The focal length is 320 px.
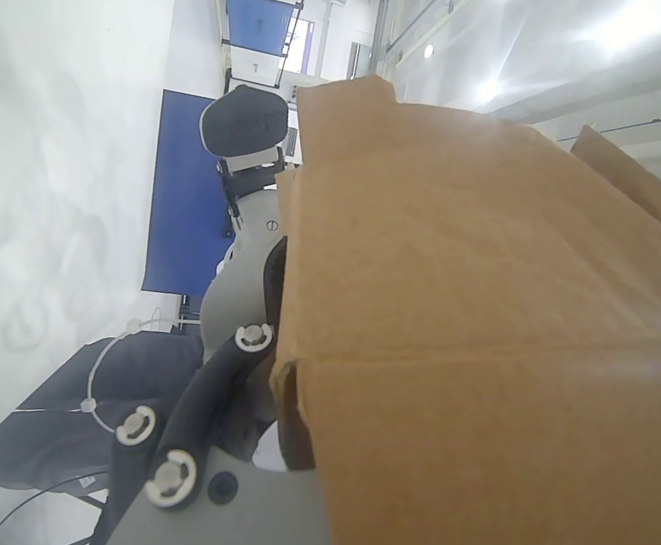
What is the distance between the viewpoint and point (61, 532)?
1.48 metres

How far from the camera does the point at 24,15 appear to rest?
167mm

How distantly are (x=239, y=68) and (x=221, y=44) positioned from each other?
75.2 cm

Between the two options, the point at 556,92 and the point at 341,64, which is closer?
the point at 556,92

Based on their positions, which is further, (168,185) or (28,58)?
(168,185)

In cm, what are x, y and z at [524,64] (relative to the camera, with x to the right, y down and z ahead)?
(313.5, -335.8, 523.1)

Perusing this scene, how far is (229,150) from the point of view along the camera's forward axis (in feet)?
0.67

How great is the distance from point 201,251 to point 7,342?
0.44 metres

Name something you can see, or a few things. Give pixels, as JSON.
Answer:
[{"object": "carton", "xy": [481, 349]}]

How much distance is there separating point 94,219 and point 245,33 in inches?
228.19

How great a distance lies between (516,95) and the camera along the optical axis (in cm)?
566.0

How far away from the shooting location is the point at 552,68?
497.1cm

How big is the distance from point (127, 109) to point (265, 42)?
5754mm

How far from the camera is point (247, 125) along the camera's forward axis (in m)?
0.20

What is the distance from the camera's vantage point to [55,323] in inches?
10.52

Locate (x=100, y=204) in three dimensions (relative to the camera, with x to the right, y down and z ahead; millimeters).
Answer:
(-263, -78, 334)

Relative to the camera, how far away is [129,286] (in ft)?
1.57

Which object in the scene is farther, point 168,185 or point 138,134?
point 168,185
